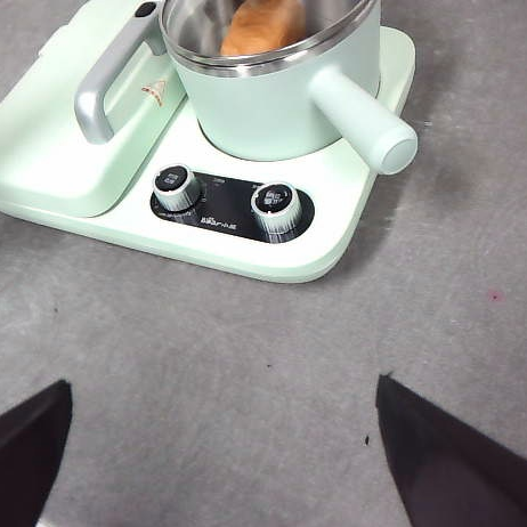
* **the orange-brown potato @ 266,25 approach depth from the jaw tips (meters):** 0.288
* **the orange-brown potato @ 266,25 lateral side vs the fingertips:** right
